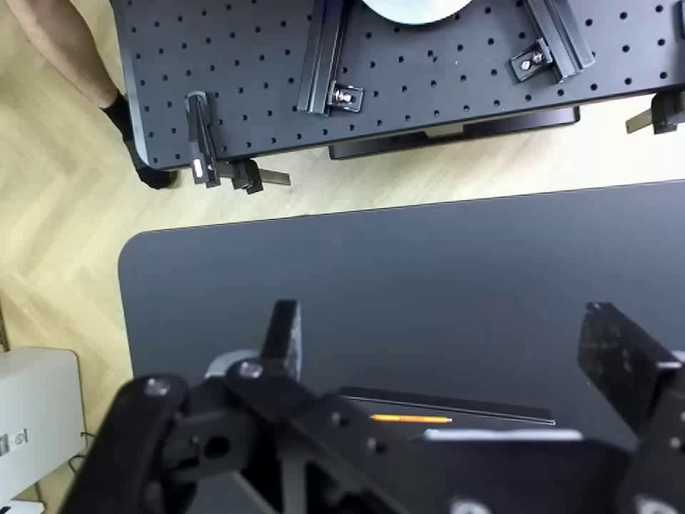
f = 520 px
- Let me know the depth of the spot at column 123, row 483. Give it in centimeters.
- 8.3 centimeters
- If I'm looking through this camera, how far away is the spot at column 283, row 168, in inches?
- 54.8 inches
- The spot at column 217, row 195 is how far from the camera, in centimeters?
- 148.1 centimeters
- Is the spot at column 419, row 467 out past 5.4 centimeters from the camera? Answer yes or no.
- Yes
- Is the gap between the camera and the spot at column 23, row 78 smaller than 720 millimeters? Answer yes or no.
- No
